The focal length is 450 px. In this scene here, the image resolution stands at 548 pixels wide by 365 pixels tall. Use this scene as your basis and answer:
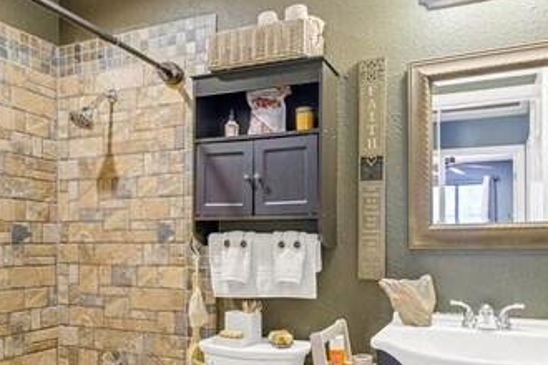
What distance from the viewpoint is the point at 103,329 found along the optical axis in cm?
241

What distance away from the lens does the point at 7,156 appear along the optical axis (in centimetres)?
245

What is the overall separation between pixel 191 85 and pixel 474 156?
1352 millimetres

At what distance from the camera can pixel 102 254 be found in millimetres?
2471

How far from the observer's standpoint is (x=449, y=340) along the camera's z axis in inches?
57.1

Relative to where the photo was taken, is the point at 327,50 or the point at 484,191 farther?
the point at 327,50

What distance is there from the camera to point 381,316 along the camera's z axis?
69.4 inches

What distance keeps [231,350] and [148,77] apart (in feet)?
4.77

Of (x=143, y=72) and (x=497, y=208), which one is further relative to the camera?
(x=143, y=72)

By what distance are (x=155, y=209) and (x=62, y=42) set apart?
1151 millimetres

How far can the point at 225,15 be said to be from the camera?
91.0 inches

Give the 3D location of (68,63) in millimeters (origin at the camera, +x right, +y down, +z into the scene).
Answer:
(-1101, -626, 2733)

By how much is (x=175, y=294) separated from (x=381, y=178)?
1.15 meters

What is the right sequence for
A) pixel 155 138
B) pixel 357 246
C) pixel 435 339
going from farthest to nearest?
1. pixel 155 138
2. pixel 357 246
3. pixel 435 339

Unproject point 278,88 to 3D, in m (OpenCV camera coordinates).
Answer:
(0.03, -0.39, 2.01)

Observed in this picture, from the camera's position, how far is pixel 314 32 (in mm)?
1898

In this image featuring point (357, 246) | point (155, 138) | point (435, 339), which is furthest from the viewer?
point (155, 138)

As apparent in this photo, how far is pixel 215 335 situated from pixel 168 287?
375 mm

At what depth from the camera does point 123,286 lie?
2.38m

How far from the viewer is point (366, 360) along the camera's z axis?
1.57 metres

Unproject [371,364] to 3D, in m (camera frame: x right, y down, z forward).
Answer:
(0.36, 0.67, 1.58)

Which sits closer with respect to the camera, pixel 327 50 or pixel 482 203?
pixel 482 203

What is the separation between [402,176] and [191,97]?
1.10m
